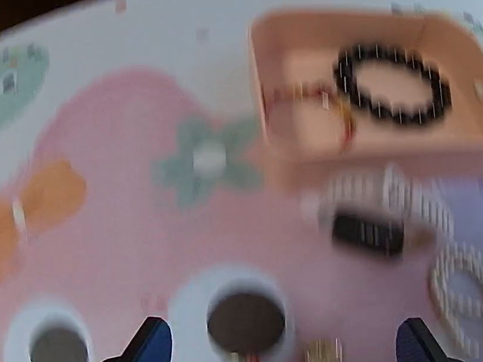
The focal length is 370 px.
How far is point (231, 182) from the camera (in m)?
0.220
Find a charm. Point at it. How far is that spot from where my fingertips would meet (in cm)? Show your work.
Where the fingertips would meet: at (279, 324), depth ≈ 13.1 cm
Charm: at (322, 352), depth ≈ 18.2 cm
Ahead = object depth − fingertip depth = 18.2 − 13.1 = 5.1 cm
Right of the fingertips ≈ 2.3 cm
Down from the fingertips ≈ 3.0 cm
Straight-line distance = √(ahead² + right² + down²) = √(5.1² + 2.3² + 3.0²) = 6.3 cm
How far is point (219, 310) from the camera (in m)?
0.190
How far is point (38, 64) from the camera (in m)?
0.259
